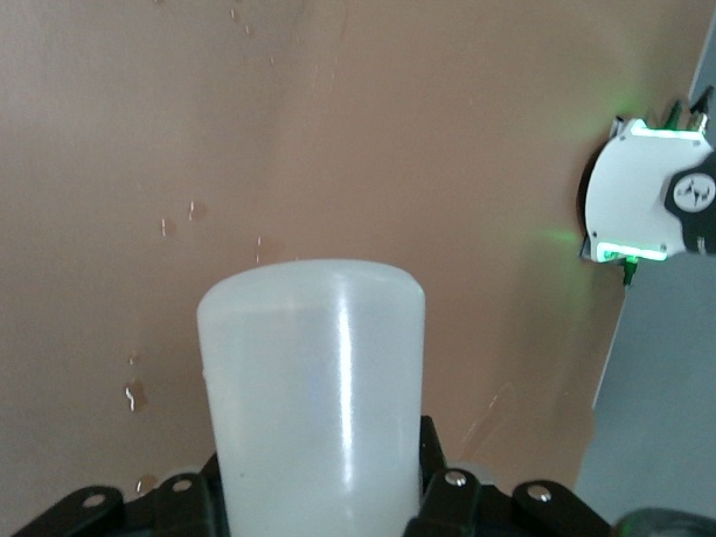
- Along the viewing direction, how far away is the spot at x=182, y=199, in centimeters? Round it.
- 28 cm.
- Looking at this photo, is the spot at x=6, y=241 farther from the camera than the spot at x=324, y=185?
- No.
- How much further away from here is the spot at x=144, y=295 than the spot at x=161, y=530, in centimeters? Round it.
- 19 cm.
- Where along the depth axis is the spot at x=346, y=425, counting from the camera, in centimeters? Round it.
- 11 cm.
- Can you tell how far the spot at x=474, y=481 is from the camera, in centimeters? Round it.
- 11 cm.
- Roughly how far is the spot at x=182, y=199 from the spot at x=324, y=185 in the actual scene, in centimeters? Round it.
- 10 cm.
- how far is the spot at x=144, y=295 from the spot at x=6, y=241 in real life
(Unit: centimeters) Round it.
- 7 cm.
